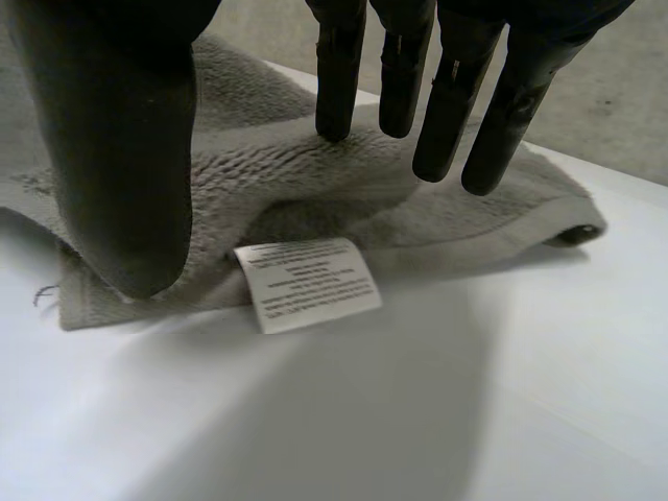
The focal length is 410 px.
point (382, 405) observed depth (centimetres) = 18.9
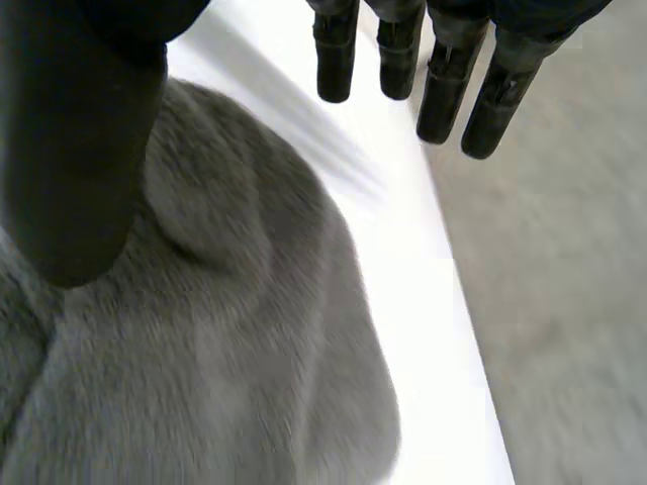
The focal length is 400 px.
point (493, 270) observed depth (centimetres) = 63.8
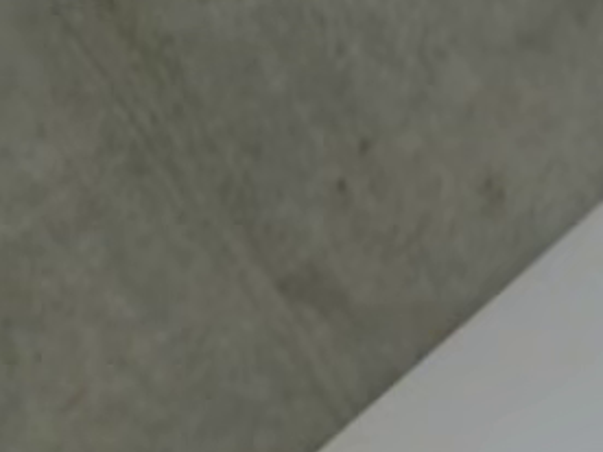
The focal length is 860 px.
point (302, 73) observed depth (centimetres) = 66.6
